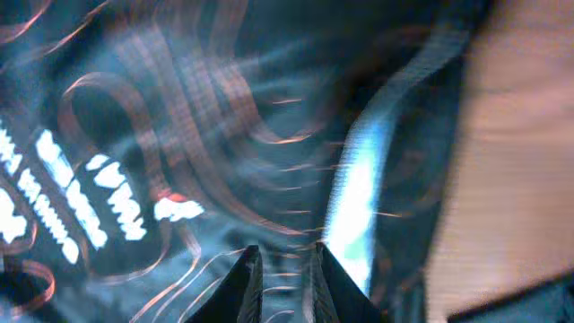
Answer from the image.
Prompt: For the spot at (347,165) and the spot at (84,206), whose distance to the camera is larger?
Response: Between the spot at (347,165) and the spot at (84,206), the object deeper in the scene is the spot at (84,206).

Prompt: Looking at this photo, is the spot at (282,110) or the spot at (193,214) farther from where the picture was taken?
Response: Comparing how far the spot at (282,110) and the spot at (193,214) are from the camera, the farther is the spot at (193,214).

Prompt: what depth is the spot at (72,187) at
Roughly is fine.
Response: The depth at the spot at (72,187) is 0.17m.

